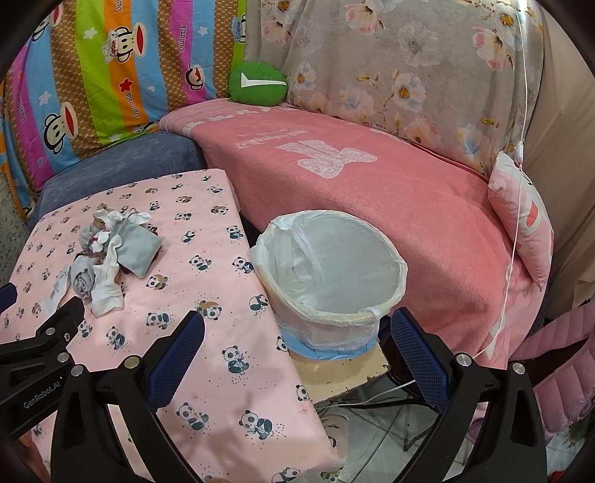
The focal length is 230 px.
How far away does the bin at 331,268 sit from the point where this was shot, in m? 0.523 m
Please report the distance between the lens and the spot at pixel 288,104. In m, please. 1.161 m
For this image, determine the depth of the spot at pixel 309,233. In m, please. 0.458 m
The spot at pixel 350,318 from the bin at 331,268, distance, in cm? 25.0 cm
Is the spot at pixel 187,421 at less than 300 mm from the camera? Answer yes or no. yes
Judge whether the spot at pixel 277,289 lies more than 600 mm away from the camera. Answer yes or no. no
